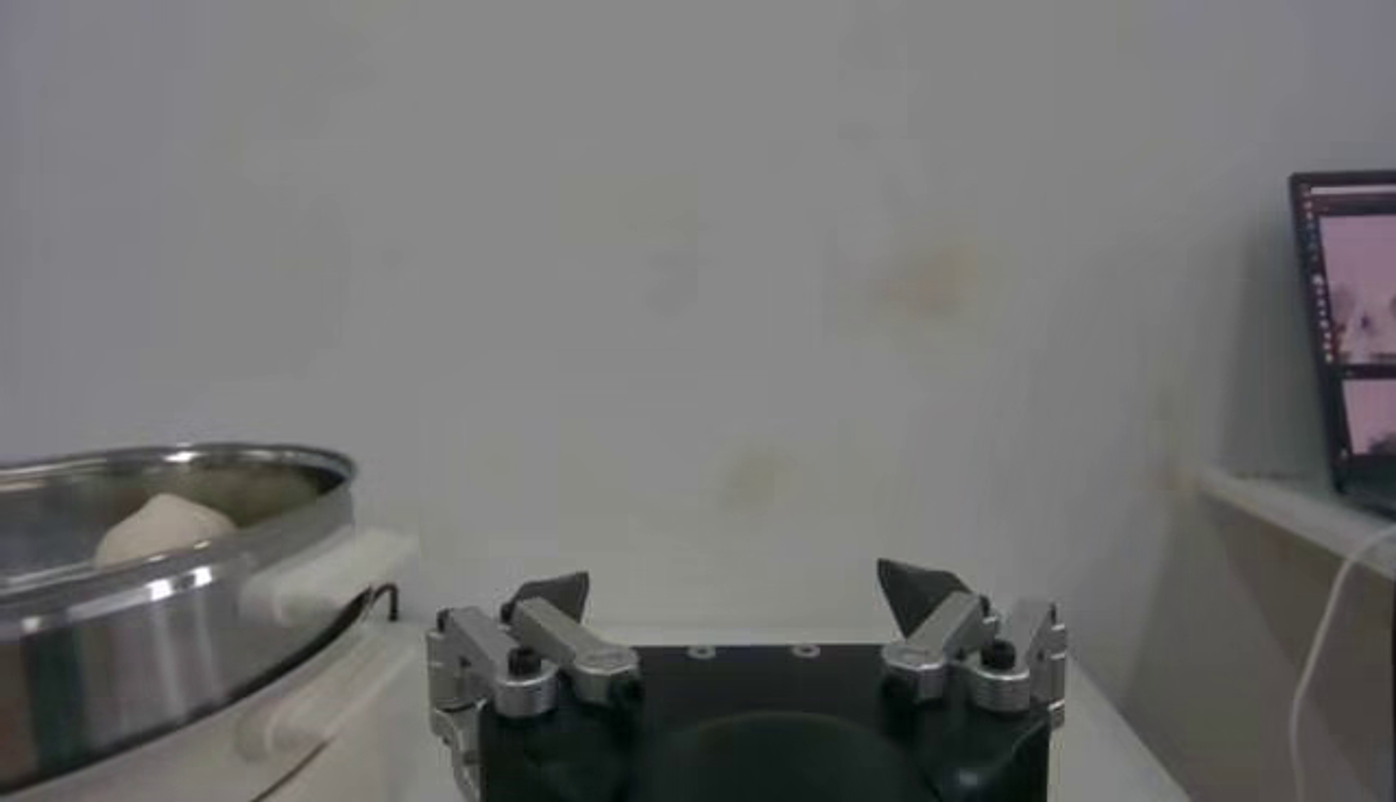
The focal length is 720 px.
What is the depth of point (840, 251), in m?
0.614
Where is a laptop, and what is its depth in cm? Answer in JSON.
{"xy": [1340, 201], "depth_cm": 55.6}
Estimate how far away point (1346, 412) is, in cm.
53.0
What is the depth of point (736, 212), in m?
0.614
